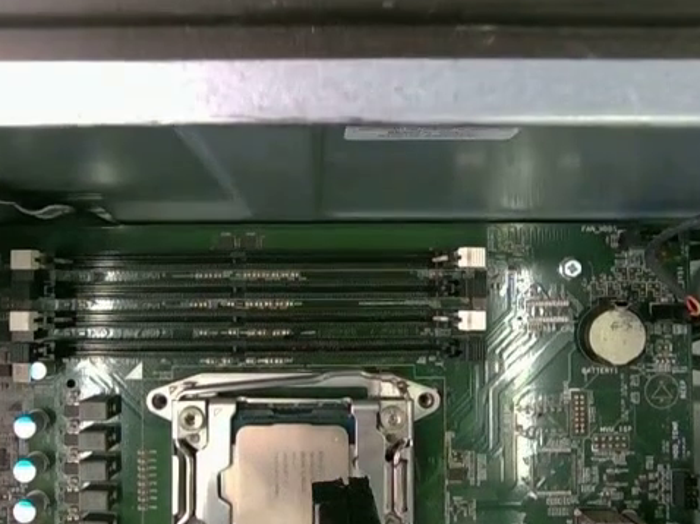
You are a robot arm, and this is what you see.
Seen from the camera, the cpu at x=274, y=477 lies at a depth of 193 mm.
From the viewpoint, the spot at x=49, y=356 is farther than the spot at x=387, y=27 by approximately 128 mm.
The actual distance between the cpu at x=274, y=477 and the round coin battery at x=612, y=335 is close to 126 mm.
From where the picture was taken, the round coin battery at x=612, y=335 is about 207 mm away.
